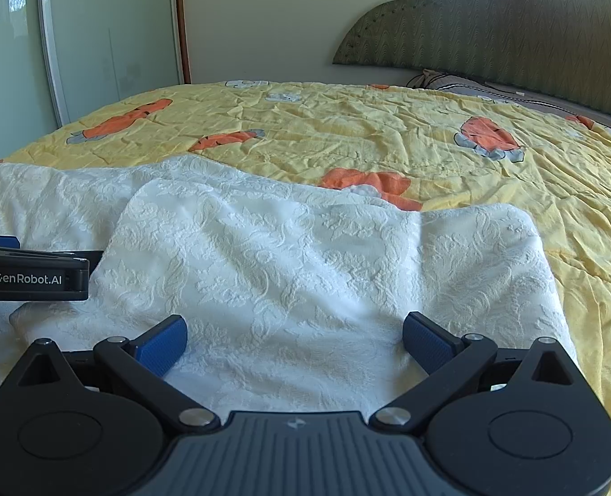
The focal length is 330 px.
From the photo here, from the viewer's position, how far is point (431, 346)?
0.11m

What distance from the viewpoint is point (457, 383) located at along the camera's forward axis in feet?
0.22

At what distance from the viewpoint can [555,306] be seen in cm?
12.5

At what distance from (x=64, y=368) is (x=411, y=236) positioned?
0.17 m

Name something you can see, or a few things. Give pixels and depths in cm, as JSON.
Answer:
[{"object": "scalloped green headboard", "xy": [506, 25], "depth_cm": 96.3}]

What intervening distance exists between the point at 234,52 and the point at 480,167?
1.42 m

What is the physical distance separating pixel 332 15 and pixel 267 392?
147.2 centimetres

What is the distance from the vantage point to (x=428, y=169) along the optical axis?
298mm

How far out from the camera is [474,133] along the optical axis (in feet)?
1.31

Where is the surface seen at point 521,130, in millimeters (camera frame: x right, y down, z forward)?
(361, -193, 451)

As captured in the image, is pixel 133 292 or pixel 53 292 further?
pixel 133 292

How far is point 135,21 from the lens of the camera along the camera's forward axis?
3.236 ft

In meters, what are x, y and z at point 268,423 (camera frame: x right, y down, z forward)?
(-0.007, 0.032, 0.056)

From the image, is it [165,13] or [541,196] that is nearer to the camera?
[541,196]

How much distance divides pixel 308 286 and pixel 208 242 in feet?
0.20

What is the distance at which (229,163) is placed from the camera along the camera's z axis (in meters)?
0.32

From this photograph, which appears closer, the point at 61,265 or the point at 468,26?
the point at 61,265

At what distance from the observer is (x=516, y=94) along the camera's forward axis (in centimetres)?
98.8
